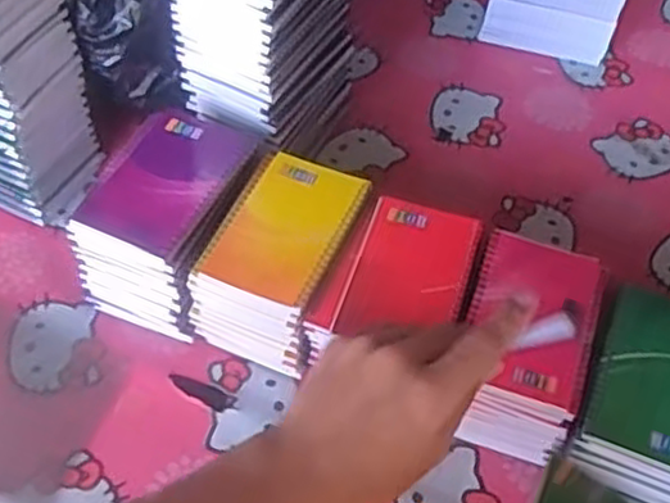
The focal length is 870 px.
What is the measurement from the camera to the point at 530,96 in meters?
0.884

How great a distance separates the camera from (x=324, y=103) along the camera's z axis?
0.796 m

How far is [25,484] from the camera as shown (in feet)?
2.074

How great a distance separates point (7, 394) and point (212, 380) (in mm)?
154

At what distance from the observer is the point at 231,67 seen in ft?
2.268

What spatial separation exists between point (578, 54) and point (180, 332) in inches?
20.36

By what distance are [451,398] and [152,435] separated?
0.989 feet

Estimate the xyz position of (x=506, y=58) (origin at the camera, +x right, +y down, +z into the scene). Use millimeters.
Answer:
(187, -210, 923)

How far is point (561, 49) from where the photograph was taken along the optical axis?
2.986 feet

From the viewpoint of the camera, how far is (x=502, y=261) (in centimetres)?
64.2

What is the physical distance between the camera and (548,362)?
0.592m

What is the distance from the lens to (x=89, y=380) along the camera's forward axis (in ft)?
2.218

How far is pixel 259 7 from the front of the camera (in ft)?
1.997

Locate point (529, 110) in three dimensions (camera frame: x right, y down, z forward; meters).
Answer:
(0.200, -0.144, 0.871)

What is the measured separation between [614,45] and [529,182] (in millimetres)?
240

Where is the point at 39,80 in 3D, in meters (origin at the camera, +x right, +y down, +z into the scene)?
(-0.232, -0.136, 0.684)

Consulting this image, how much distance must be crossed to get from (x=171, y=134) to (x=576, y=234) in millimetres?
367

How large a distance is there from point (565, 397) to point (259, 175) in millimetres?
287
